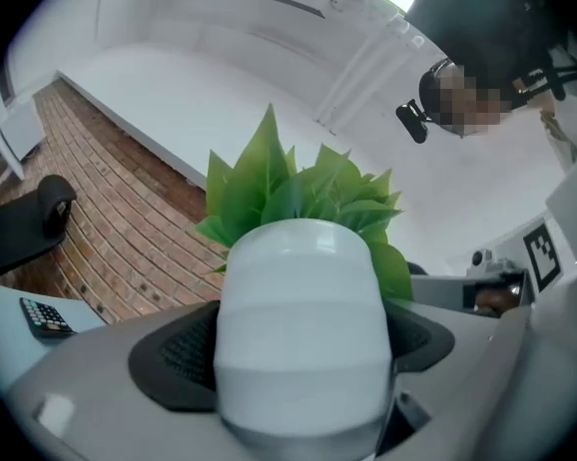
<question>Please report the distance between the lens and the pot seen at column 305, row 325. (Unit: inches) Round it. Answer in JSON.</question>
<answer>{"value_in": 2}</answer>
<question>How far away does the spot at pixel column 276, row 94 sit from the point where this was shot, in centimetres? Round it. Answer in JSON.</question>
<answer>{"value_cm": 117}</answer>
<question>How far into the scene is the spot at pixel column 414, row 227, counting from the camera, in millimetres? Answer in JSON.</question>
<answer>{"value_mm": 1323}</answer>
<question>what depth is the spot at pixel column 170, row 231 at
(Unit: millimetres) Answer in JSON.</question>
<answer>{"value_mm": 527}</answer>
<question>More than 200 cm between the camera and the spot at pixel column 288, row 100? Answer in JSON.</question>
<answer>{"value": false}</answer>
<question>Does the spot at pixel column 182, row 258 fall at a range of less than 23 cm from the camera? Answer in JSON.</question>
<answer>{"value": false}</answer>
